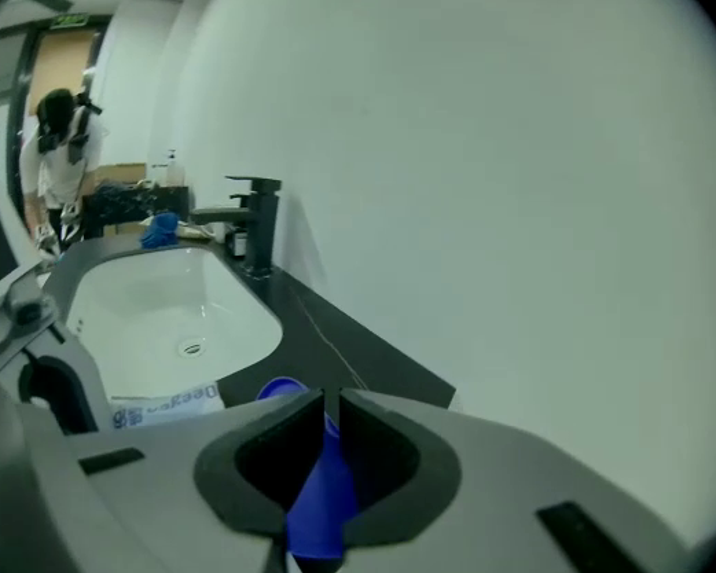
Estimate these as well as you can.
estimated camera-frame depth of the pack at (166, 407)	9.7 cm
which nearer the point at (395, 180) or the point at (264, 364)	the point at (264, 364)
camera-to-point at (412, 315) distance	26.1 cm
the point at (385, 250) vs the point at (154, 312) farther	the point at (154, 312)
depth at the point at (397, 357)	26.8 cm
